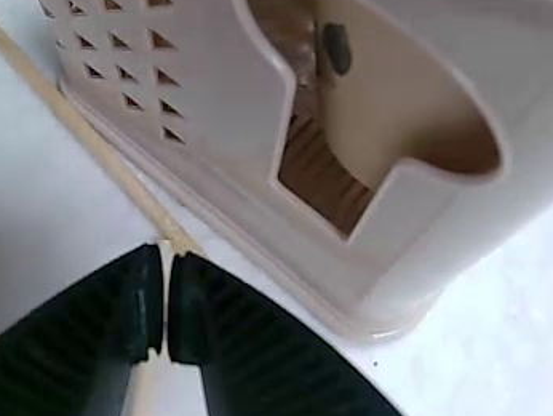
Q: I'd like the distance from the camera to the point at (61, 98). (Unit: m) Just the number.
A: 0.233
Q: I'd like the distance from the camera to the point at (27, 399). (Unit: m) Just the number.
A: 0.092
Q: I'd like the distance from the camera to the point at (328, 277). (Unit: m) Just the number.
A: 0.197
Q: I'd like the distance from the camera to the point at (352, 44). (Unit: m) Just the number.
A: 0.120
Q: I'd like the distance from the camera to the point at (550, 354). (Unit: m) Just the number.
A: 0.219
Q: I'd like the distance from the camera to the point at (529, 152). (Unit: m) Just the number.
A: 0.107
